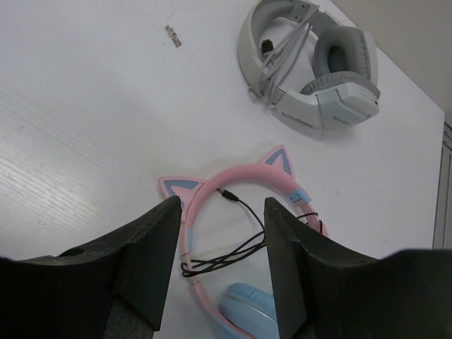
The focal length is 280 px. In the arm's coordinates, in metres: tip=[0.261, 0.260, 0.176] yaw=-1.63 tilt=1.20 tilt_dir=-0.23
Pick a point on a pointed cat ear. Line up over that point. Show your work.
Pointed cat ear: pixel (184, 187)
Spot straight below the gripper: (163, 226)
Error right in the image: about 0.015 m
Error up in the image: about 0.039 m
Image right, in the arm's axes = (cos(yaw), sin(yaw)) = (cos(-1.63), sin(-1.63)) = (-0.059, -0.998)
Image up, in the arm's axes = (-sin(yaw), cos(yaw)) = (0.998, -0.059)
Move = error right * image right + error up * image up = 0.015 * (-0.059, -0.998) + 0.039 * (0.998, -0.059) = (0.038, -0.017) m
Goal = tip + move = (0.261, 0.260) + (0.038, -0.017) = (0.299, 0.243) m
Distance to move = sqrt(0.038^2 + (-0.017)^2) = 0.042 m
Lined up before the move (within 0.02 m)? 0.042 >= 0.02, so no
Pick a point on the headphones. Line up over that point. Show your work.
Headphones: pixel (342, 94)
Spot straight below the gripper: (163, 226)
Error right in the image: about 0.194 m
Error up in the image: about 0.163 m
Image right, in the arm's axes = (cos(yaw), sin(yaw)) = (cos(-1.63), sin(-1.63)) = (-0.059, -0.998)
Image up, in the arm's axes = (-sin(yaw), cos(yaw)) = (0.998, -0.059)
Move = error right * image right + error up * image up = 0.194 * (-0.059, -0.998) + 0.163 * (0.998, -0.059) = (0.151, -0.203) m
Goal = tip + move = (0.261, 0.260) + (0.151, -0.203) = (0.412, 0.057) m
Distance to move = sqrt(0.151^2 + (-0.203)^2) = 0.253 m
Lined up before the move (within 0.02 m)? 0.253 >= 0.02, so no
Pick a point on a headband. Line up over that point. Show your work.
Headband: pixel (273, 171)
Spot straight below the gripper: (163, 226)
Error right in the image: about 0.124 m
Error up in the image: about 0.069 m
Image right, in the arm's axes = (cos(yaw), sin(yaw)) = (cos(-1.63), sin(-1.63)) = (-0.059, -0.998)
Image up, in the arm's axes = (-sin(yaw), cos(yaw)) = (0.998, -0.059)
Move = error right * image right + error up * image up = 0.124 * (-0.059, -0.998) + 0.069 * (0.998, -0.059) = (0.062, -0.128) m
Goal = tip + move = (0.261, 0.260) + (0.062, -0.128) = (0.323, 0.132) m
Distance to move = sqrt(0.062^2 + (-0.128)^2) = 0.142 m
Lined up before the move (within 0.02 m)? 0.142 >= 0.02, so no
